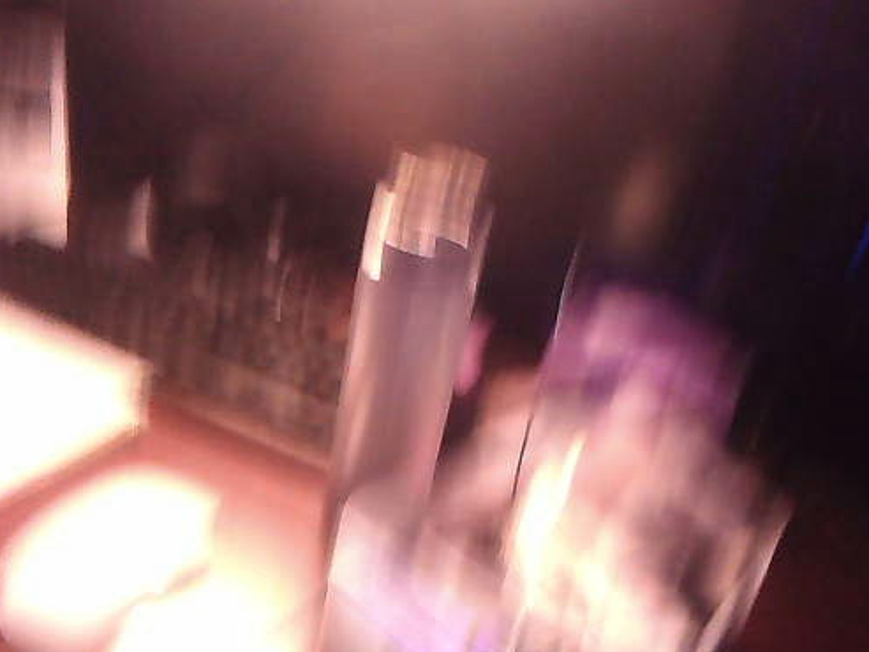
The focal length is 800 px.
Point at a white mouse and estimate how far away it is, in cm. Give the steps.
Pixel: (120, 538)
Endpoints: (1, 631), (194, 483)
Apparent size = sqrt((194 - 1)^2 + (631 - 483)^2) = 243 px
True size: about 14.2 cm
Depth = focal length * true size / apparent size = 800 * 14.2 / 243 = 46.7 cm
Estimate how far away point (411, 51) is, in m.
0.747
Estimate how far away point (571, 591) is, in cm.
38.0
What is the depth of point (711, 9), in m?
0.683
